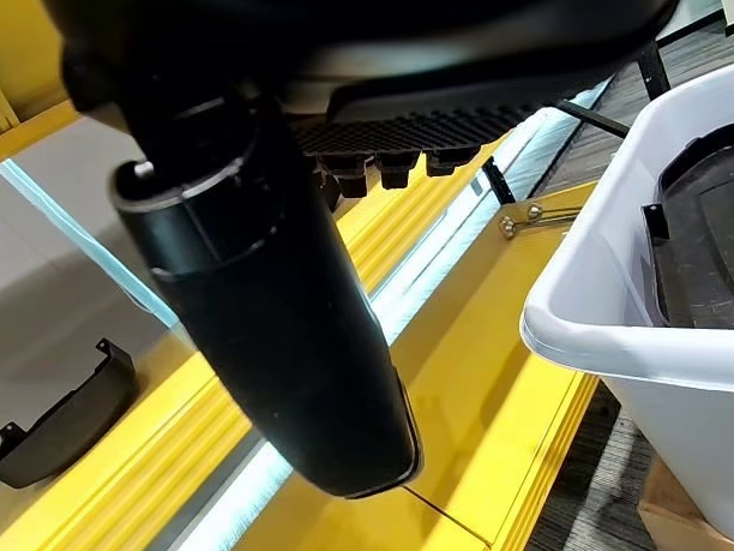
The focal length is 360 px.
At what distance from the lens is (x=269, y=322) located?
0.061 m

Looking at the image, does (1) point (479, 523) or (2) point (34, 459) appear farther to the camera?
(1) point (479, 523)

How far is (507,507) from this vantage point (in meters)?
0.452

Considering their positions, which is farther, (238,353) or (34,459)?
(34,459)

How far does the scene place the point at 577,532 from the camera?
0.570 meters

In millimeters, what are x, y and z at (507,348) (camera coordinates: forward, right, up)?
(673, 261, -137)

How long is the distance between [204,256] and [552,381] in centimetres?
62.4

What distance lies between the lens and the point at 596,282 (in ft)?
1.128

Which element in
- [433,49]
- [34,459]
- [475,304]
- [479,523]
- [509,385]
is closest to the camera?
[433,49]

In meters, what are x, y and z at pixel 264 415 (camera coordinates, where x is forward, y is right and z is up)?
(0.069, -0.020, -0.027)

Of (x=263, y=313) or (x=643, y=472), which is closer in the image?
(x=263, y=313)

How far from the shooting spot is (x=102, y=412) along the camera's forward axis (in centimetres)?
33.7

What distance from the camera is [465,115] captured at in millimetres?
62

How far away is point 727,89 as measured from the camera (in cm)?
36.9

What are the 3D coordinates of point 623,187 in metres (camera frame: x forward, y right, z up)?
(0.403, 0.279, 0.095)

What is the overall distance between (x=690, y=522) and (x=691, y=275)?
0.815 ft

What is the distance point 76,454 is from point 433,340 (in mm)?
637

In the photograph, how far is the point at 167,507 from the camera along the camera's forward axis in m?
0.249

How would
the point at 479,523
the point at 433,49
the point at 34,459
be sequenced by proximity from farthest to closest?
the point at 479,523, the point at 34,459, the point at 433,49

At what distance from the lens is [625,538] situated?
0.532 metres

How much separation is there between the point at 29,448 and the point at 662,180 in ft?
2.184

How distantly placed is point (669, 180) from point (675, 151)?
5.3cm

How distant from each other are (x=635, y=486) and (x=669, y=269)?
45.3 cm
